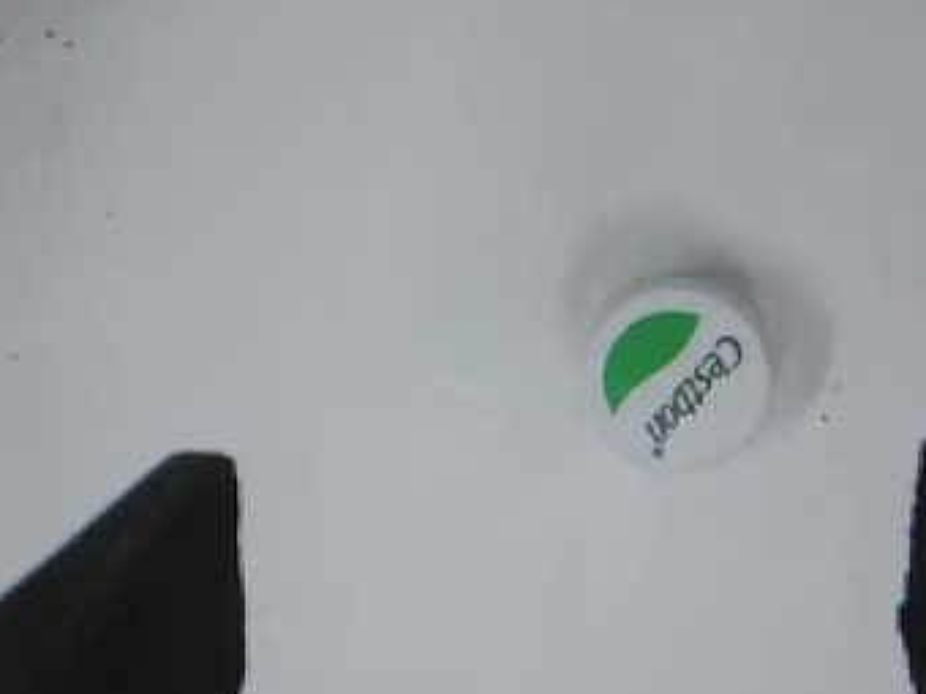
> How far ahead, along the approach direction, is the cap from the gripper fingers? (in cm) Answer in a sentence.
Ignoring sideways offset, the cap is ahead of the fingertips along the gripper's axis by 8.0 cm.
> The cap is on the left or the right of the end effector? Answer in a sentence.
In the photo, the cap is found to the right of the gripper.
